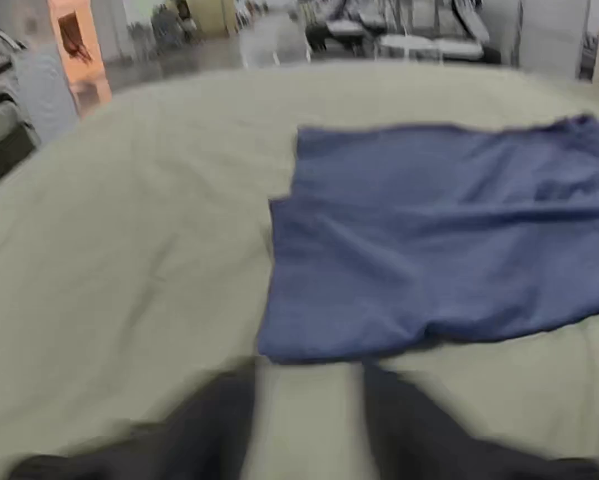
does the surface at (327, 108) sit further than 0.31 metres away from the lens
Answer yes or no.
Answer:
yes
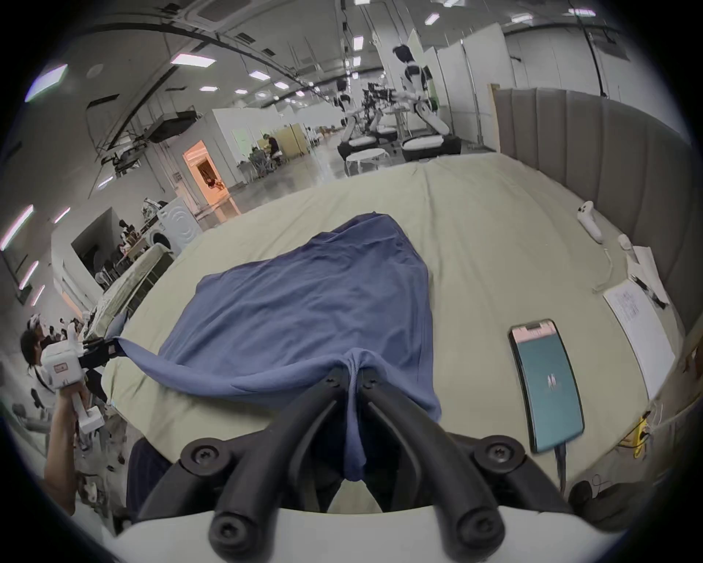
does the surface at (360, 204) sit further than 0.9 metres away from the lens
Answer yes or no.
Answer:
no
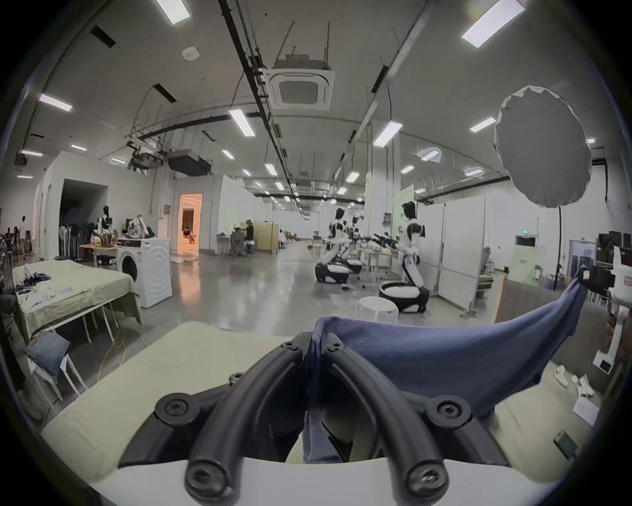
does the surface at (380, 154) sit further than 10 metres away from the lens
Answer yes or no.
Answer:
no
